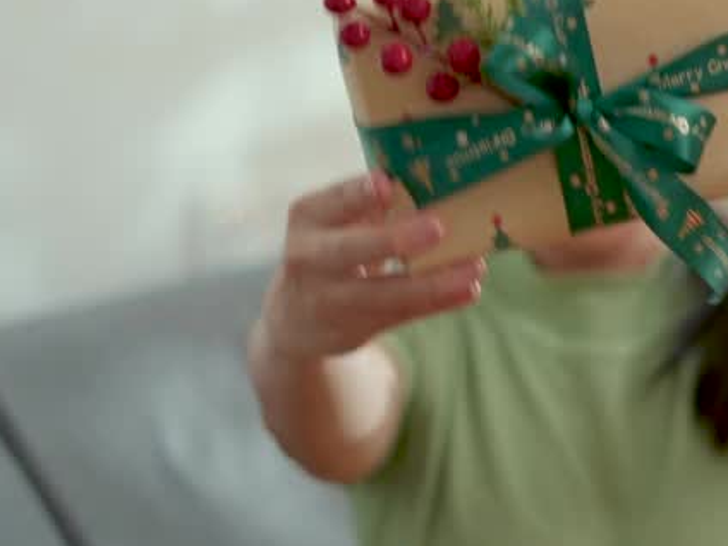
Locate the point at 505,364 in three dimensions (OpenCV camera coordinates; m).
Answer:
(0.10, 0.06, 1.45)

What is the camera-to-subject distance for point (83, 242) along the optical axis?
1.91 meters

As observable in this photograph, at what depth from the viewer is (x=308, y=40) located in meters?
2.26

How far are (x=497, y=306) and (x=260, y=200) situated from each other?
0.74m

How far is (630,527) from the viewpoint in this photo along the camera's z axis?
1389 millimetres

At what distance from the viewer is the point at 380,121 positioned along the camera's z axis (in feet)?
3.69

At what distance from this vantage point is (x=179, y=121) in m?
2.05

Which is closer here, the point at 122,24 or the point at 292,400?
the point at 292,400

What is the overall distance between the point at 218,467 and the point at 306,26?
2.43 feet

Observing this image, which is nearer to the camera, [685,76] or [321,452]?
[685,76]

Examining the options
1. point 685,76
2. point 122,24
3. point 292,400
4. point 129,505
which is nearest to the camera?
point 685,76

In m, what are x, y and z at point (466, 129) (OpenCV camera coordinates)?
(0.05, -0.07, 1.12)

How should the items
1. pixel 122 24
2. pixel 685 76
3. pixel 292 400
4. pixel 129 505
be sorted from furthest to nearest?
pixel 122 24 > pixel 129 505 > pixel 292 400 > pixel 685 76

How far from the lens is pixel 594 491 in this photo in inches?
55.2

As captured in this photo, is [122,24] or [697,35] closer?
[697,35]

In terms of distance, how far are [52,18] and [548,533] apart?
0.72 m

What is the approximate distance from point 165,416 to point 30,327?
0.12 m

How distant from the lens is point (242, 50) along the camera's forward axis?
214 cm

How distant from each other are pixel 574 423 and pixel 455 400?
0.08 meters

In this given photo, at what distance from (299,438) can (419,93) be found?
29 cm

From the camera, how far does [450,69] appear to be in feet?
3.62

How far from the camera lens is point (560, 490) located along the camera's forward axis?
4.60ft

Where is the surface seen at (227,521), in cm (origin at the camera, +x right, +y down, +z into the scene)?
(-10, 18, 161)
